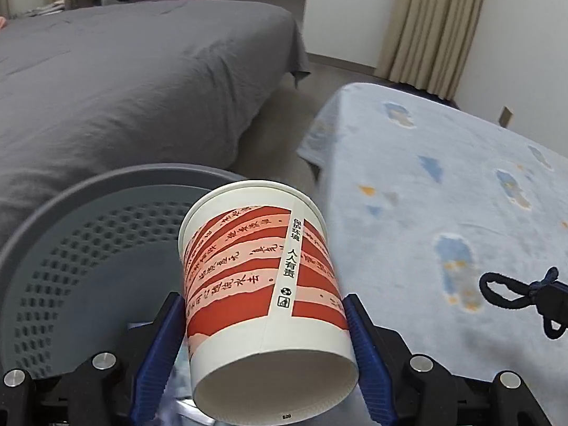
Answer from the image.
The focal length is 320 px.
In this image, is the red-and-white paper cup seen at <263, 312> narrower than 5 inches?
yes
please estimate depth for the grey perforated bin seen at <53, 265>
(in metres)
0.251 metres
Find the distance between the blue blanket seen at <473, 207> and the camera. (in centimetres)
31.7 centimetres
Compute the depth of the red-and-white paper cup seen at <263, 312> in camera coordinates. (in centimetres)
8.6 centimetres
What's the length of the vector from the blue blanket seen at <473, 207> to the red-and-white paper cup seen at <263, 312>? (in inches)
13.3 inches
